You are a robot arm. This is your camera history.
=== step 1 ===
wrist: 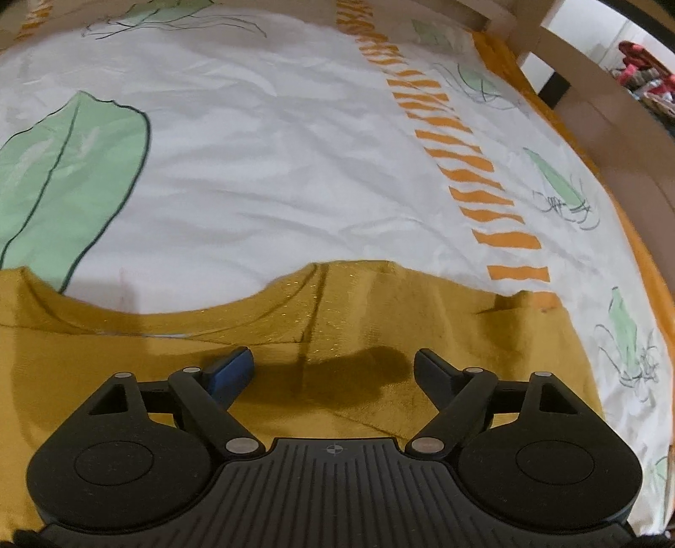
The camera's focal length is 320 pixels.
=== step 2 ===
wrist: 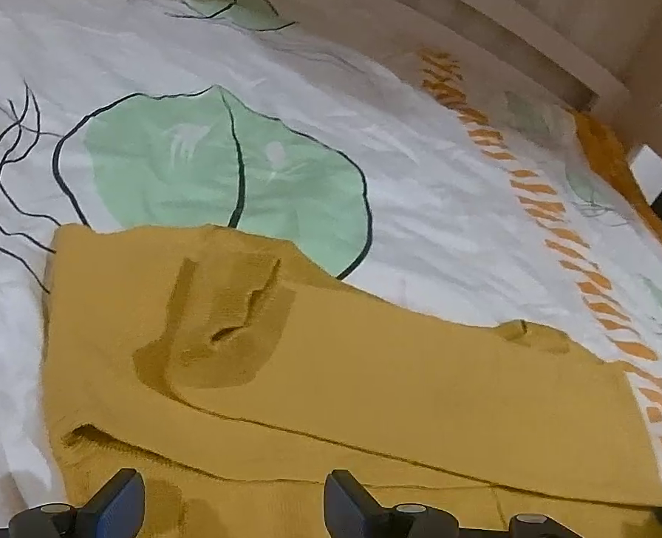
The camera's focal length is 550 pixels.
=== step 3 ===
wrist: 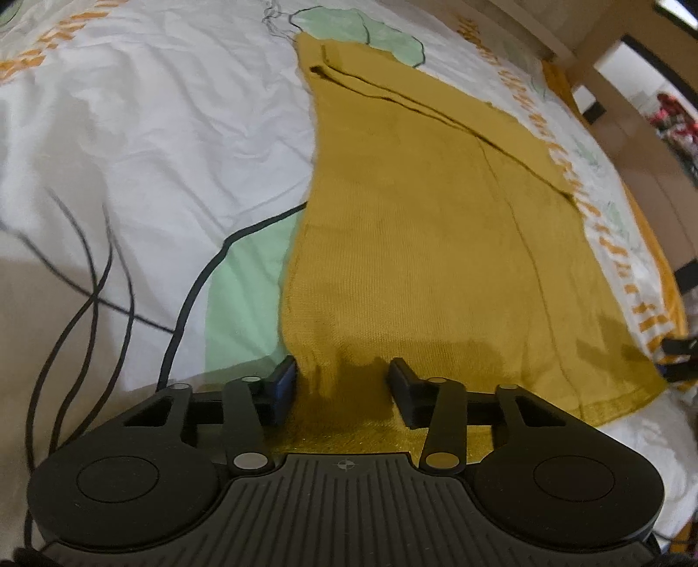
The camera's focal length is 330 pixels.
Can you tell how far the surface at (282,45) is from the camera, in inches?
About 10.9 inches
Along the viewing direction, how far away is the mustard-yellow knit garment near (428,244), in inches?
About 7.9 inches
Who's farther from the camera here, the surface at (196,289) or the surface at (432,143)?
The surface at (432,143)
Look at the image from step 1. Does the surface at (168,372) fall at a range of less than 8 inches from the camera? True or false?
True
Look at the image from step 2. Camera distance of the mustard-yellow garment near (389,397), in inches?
About 10.2 inches
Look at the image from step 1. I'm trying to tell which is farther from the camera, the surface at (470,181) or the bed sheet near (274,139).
The surface at (470,181)
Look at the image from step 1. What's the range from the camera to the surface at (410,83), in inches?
About 14.3 inches
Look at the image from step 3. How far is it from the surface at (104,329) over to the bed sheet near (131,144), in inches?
About 4.6 inches
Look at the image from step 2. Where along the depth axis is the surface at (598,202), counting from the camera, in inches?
About 31.4 inches
